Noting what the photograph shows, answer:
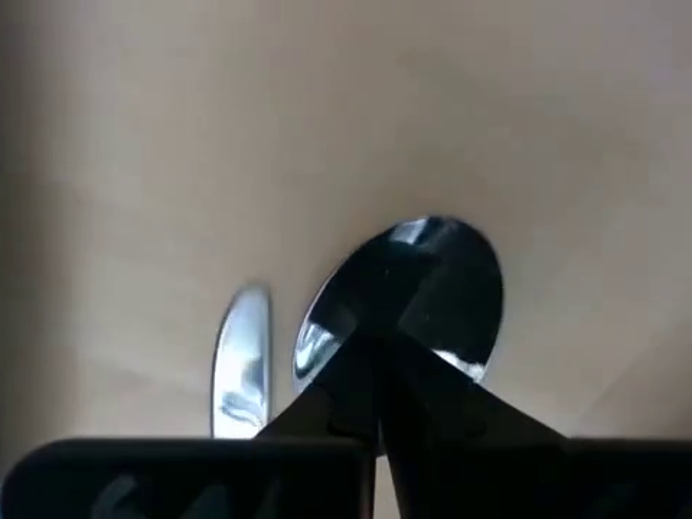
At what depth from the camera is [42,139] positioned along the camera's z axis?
0.244ft

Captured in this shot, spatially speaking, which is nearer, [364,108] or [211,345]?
[364,108]

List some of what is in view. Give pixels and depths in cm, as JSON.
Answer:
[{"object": "spoon", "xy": [420, 281], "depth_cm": 9.2}, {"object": "knife", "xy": [242, 359], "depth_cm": 10.0}]

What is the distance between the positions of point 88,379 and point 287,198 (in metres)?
0.062

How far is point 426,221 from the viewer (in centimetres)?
8.7

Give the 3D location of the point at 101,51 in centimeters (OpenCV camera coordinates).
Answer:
(-3.7, -3.1, 6.9)

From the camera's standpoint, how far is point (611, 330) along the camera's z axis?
0.100 m

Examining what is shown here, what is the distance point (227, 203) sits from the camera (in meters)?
0.081

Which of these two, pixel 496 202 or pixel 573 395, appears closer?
pixel 496 202

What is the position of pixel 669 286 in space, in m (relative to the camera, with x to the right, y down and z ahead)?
(0.065, 0.005, 0.095)

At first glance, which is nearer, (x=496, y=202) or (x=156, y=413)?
(x=496, y=202)

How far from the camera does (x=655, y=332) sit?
101 millimetres

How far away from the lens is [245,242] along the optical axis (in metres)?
0.085

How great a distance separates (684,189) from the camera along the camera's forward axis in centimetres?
8.6

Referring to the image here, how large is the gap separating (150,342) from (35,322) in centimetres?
2.3

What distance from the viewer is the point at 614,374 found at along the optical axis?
106 mm

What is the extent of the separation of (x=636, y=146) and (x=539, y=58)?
0.024 meters
